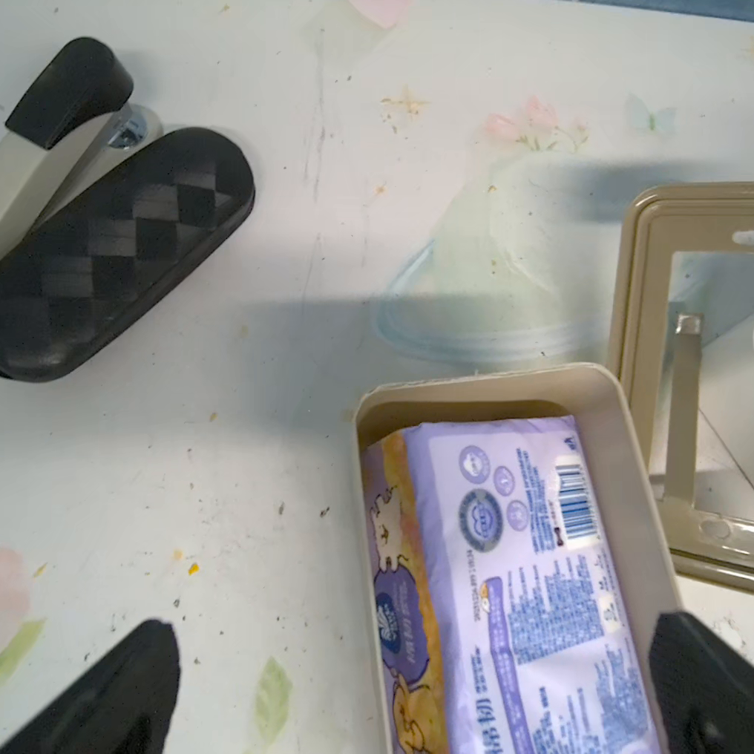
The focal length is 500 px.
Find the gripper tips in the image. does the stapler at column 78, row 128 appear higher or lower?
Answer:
higher
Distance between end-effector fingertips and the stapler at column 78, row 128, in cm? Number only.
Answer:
29.3
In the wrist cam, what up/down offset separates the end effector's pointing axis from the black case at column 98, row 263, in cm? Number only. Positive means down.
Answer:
-0.6
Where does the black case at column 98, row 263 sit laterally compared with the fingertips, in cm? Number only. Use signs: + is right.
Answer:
-16.0
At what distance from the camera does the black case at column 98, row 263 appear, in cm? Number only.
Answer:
25.3
